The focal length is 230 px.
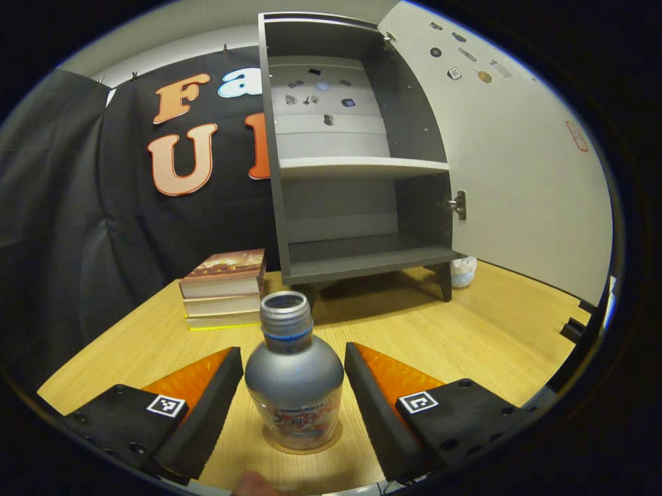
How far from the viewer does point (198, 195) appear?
0.72 metres

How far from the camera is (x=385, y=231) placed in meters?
0.69

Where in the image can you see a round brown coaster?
[298, 451]

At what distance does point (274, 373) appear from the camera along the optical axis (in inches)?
3.99

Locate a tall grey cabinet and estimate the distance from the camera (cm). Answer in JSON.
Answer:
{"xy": [356, 258], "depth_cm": 44.1}

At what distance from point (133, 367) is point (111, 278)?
63.7cm

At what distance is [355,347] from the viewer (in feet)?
0.46

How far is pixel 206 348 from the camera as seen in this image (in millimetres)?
331

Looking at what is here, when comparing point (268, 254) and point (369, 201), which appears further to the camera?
point (268, 254)

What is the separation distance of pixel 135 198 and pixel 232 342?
83.1cm

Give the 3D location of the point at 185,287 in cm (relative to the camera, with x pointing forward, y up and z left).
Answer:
(38.1, -9.3, 29.4)

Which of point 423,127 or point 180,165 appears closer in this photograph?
point 423,127

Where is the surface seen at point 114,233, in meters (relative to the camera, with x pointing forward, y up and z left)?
(0.594, 0.075, 0.882)

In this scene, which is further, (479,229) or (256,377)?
(479,229)

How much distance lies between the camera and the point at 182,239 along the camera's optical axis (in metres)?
0.75

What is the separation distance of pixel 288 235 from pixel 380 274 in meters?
0.31

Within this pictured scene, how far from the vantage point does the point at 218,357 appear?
4.43 inches

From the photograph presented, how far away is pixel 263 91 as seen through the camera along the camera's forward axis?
284mm

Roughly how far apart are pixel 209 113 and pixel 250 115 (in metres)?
0.18
